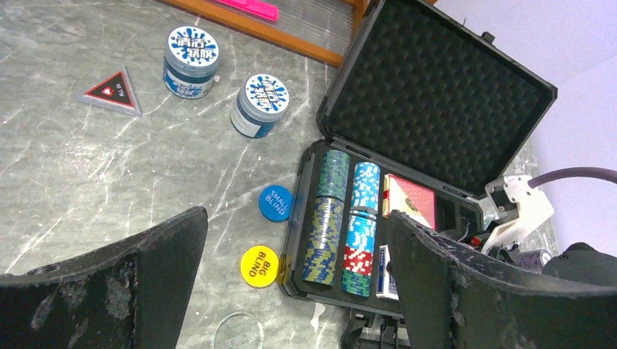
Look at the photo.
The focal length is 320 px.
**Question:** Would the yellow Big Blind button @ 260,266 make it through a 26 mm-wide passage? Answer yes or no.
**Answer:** No.

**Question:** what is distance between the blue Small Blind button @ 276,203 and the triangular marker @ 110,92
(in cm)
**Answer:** Somewhere around 24.5 cm.

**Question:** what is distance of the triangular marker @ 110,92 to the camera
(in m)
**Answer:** Depth: 0.378 m.

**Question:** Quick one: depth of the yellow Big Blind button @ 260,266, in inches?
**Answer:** Roughly 15.4 in from the viewpoint.

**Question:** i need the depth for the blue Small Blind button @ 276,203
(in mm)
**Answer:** Roughly 429 mm from the viewpoint.

